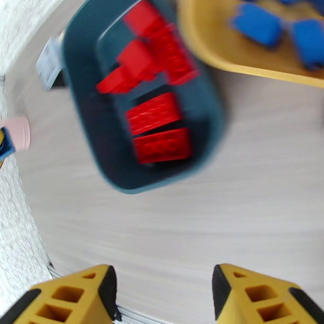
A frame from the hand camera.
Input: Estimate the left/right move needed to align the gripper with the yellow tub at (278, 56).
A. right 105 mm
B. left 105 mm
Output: A
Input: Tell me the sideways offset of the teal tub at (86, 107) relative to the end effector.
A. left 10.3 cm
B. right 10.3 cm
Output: A
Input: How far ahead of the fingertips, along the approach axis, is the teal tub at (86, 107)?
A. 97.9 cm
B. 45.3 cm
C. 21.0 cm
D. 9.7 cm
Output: C
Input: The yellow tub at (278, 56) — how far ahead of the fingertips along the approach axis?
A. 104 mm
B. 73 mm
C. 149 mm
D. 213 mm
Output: C
